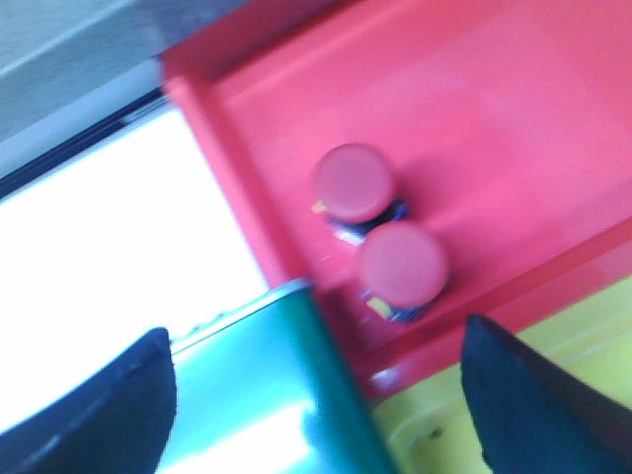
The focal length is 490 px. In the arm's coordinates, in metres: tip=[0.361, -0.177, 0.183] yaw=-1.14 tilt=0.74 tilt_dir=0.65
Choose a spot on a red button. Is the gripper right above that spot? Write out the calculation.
Red button: pixel (402, 261)
Where the gripper would land: (376, 383)
Offset right in the image ≈ 0.019 m
Offset up in the image ≈ 0.045 m
Image right, in the arm's axes = (cos(yaw), sin(yaw)) = (cos(-1.14), sin(-1.14)) = (0.418, -0.909)
Image up, in the arm's axes = (-sin(yaw), cos(yaw)) = (0.909, 0.418)
Move = offset right × image right + offset up × image up = 0.019 × (0.418, -0.909) + 0.045 × (0.909, 0.418) = (0.049, 0.002) m
Target = tip + move = (0.361, -0.177) + (0.049, 0.002) = (0.410, -0.175) m
Length of the move = √(0.049² + 0.002²) = 0.049 m
Lined up (within 0.02 m)? 0.049 ≥ 0.02, so no
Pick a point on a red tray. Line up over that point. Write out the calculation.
Red tray: pixel (495, 103)
Where the gripper would land: (376, 383)
Offset right in the image ≈ 0.078 m
Offset up in the image ≈ 0.158 m
Image right, in the arm's axes = (cos(yaw), sin(yaw)) = (cos(-1.14), sin(-1.14)) = (0.418, -0.909)
Image up, in the arm's axes = (-sin(yaw), cos(yaw)) = (0.909, 0.418)
Move = offset right × image right + offset up × image up = 0.078 × (0.418, -0.909) + 0.158 × (0.909, 0.418) = (0.176, -0.005) m
Target = tip + move = (0.361, -0.177) + (0.176, -0.005) = (0.537, -0.182) m
Length of the move = √(0.176² + (-0.005)²) = 0.176 m
Lined up before the move (within 0.02 m)? 0.176 ≥ 0.02, so no
